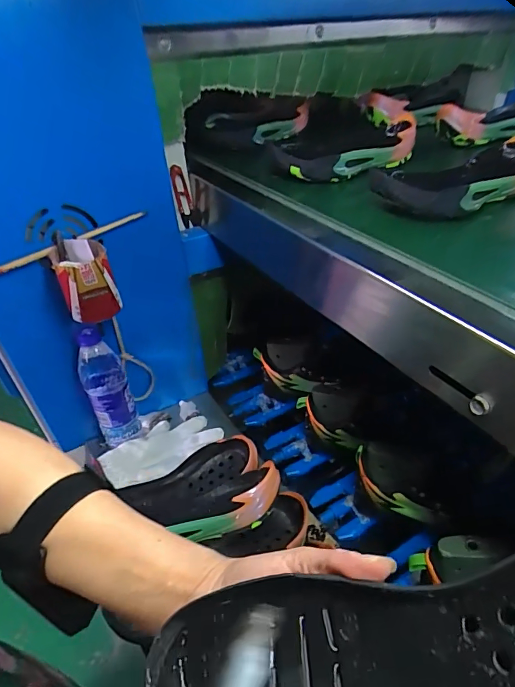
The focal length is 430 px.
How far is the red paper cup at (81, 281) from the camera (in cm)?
56.6
